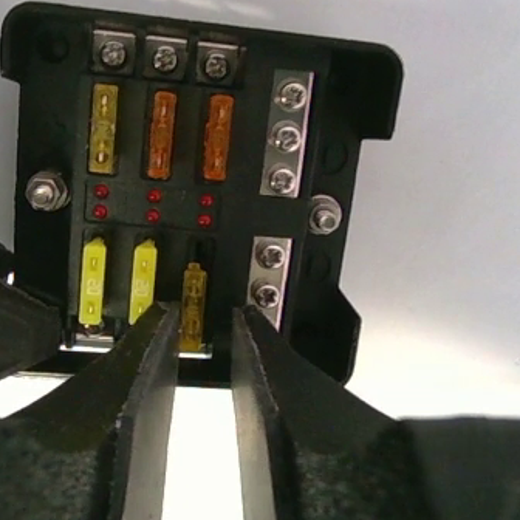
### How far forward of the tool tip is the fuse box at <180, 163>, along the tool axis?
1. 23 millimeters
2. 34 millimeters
1

